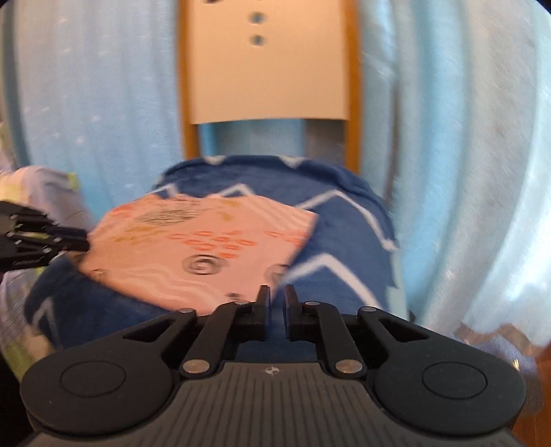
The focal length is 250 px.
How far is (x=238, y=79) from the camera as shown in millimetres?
456

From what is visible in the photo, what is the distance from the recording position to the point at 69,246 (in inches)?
9.93

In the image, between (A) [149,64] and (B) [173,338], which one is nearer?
(B) [173,338]

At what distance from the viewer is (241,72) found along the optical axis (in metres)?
0.445

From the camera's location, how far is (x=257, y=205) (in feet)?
1.073

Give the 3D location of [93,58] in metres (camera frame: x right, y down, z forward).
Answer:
(-0.456, -0.445, 0.419)

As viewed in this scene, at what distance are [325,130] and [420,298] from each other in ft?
1.507

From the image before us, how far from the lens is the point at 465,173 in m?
0.310

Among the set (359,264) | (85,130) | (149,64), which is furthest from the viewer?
(85,130)

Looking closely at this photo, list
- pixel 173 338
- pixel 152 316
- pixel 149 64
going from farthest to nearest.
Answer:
pixel 149 64 > pixel 152 316 > pixel 173 338

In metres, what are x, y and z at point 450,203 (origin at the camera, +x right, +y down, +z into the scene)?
(0.349, -0.058, 0.415)

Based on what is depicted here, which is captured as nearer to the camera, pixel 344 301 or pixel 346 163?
pixel 344 301

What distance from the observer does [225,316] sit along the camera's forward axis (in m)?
0.086

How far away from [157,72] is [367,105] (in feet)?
1.522

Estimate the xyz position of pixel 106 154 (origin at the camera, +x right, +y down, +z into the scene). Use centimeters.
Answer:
(-44.9, -21.2, 57.0)

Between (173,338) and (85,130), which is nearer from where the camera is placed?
(173,338)

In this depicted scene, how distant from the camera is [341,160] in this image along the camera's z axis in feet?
1.641

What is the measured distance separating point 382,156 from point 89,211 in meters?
0.766

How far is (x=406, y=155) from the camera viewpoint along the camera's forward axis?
15.92 inches

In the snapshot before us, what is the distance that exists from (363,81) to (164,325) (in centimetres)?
50.2

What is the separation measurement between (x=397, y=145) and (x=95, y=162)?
755mm

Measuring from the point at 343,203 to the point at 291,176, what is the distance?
4.94 inches

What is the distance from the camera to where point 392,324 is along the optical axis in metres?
0.078
